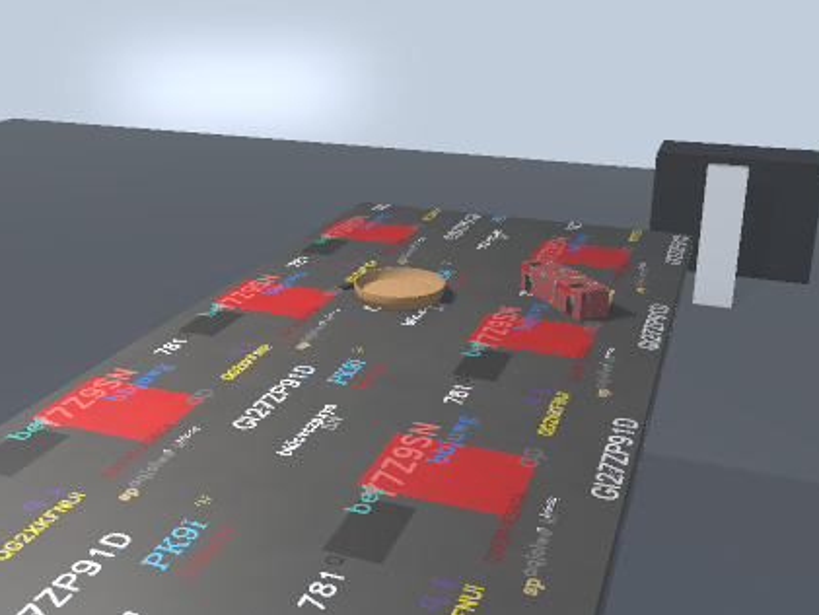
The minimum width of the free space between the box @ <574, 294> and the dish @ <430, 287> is 3.8 inches.
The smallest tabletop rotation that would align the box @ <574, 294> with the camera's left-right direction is 64 degrees.
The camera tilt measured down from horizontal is 21 degrees.
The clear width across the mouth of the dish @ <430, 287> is 4.1 inches.
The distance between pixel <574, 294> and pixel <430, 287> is 7.0 inches.
